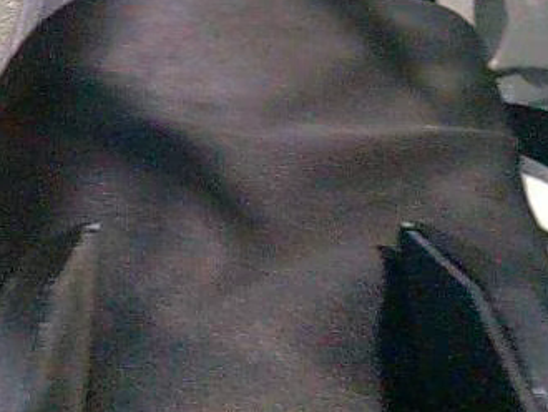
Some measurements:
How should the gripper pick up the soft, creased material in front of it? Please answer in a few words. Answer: Gently pinch a raised fold
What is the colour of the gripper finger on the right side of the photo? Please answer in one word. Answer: Black
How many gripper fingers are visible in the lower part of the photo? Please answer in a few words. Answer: Two gripper fingers
I need the depth offset of point (x=88, y=95) relative to point (x=271, y=334), please. Use a full sentence. Answer: The additional distance from the camera to point (x=88, y=95), beyond point (x=271, y=334), is 2.8 centimeters.
Along the viewing direction, how far away is point (x=63, y=298)? Use a full sentence. Answer: The distance between the lens and point (x=63, y=298) is 8.8 centimeters.
How far does the garment near (x=233, y=198) lie from the point of view of this shot? Use a full sentence. Answer: The garment near (x=233, y=198) appears at a camera distance of 12.3 centimeters.
